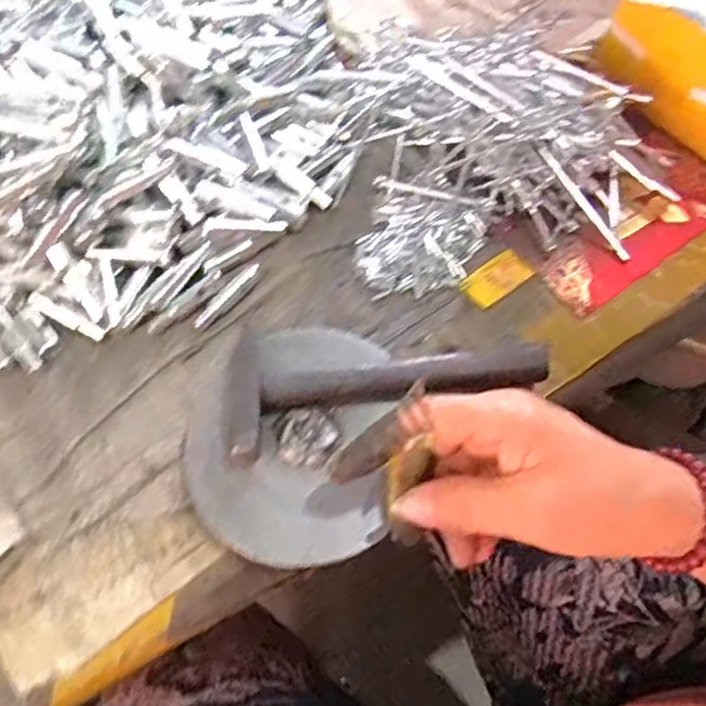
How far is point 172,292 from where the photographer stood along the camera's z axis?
0.404 m

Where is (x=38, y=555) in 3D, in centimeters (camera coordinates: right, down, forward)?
(-15.4, 9.7, 34.1)

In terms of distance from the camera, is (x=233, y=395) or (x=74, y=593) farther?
(x=233, y=395)

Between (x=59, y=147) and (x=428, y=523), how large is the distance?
0.955ft

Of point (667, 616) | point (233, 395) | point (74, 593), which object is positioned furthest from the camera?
point (667, 616)

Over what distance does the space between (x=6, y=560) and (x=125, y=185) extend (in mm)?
216

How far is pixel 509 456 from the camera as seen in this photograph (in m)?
0.309

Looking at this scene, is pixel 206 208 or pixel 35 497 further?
pixel 206 208

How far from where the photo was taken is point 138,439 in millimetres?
370

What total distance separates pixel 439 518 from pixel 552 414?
72mm

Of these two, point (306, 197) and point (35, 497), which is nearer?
point (35, 497)

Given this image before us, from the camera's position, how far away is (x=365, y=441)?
0.318 metres

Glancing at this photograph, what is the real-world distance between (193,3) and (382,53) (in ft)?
0.480

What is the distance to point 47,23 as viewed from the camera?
41.2cm

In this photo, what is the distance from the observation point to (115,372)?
39.0 centimetres

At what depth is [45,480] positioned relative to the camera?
36.0 cm

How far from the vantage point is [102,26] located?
427 mm

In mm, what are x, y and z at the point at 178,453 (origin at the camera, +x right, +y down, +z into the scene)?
(-93, 51, 362)

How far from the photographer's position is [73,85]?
401 mm

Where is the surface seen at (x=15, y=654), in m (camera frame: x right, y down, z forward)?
(-0.154, 0.135, 0.322)

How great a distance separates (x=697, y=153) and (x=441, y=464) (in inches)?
12.43

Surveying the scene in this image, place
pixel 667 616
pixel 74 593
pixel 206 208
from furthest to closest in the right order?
pixel 667 616, pixel 206 208, pixel 74 593

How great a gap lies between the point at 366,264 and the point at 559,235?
12.8 cm
